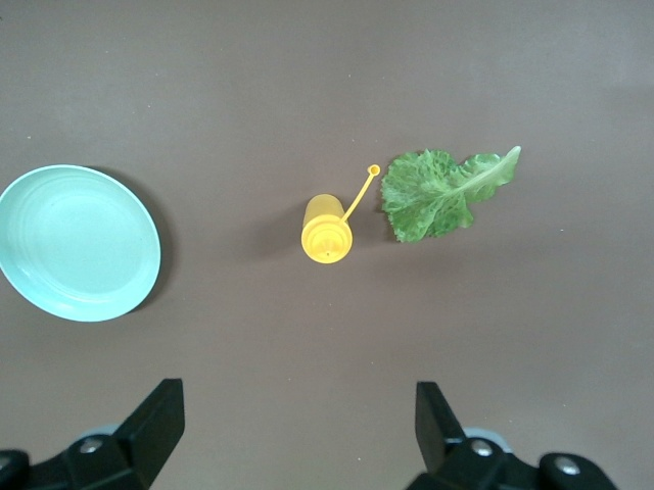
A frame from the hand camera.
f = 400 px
1. Do you know how far the fingertips are from the yellow squeeze bottle?
Options: 32.0 inches | 4.2 inches | 8.3 inches | 16.3 inches
8.3 inches
